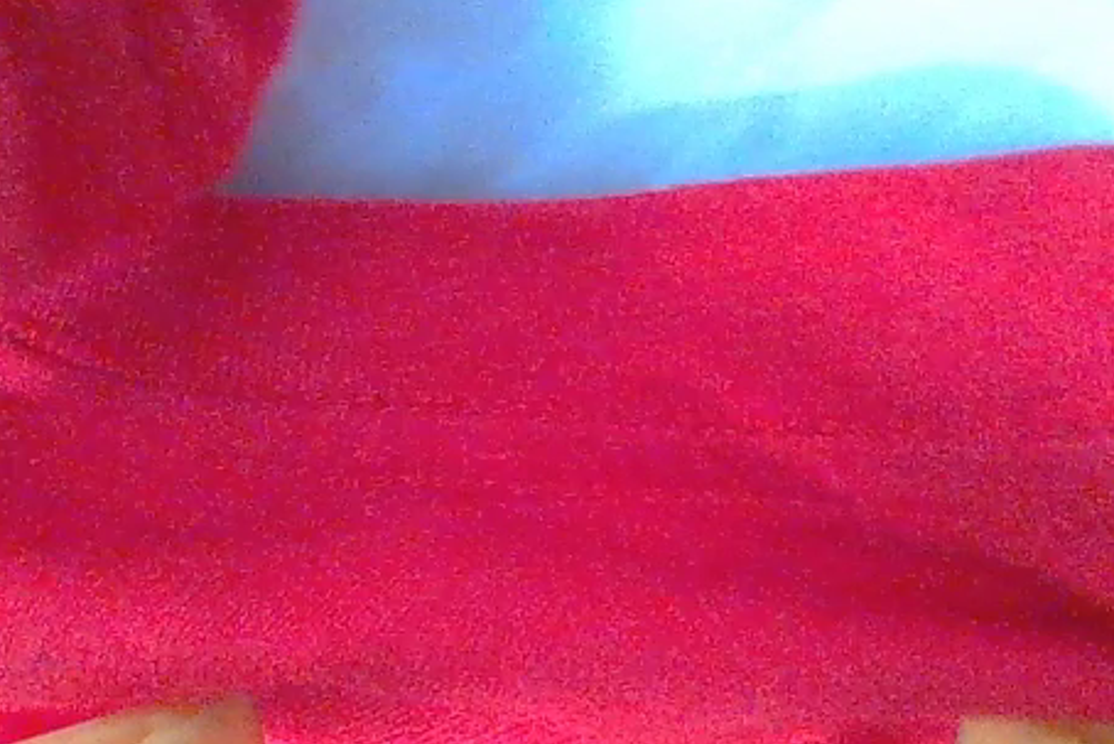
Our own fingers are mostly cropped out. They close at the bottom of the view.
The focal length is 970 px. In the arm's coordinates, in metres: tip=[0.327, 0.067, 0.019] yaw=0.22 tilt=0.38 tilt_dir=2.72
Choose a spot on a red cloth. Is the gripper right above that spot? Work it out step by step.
Red cloth: at (614, 538)
Where the gripper would land: (613, 736)
Gap right in the image ≈ 0.000 m
Gap up in the image ≈ 0.020 m
Image right, in the arm's axes = (cos(yaw), sin(yaw)) = (cos(0.22), sin(0.22)) = (0.976, 0.218)
Image up, in the arm's axes = (-sin(yaw), cos(yaw)) = (-0.218, 0.976)
Move = gap right * image right + gap up * image up = 0.000 * (0.976, 0.218) + 0.020 * (-0.218, 0.976) = (-0.004, 0.020) m
Goal = tip + move = (0.327, 0.067) + (-0.004, 0.020) = (0.323, 0.087) m
Length of the move = sqrt((-0.004)^2 + 0.020^2) = 0.02040 m
Lined up (within 0.02 m)? 0.02040 >= 0.02, so no
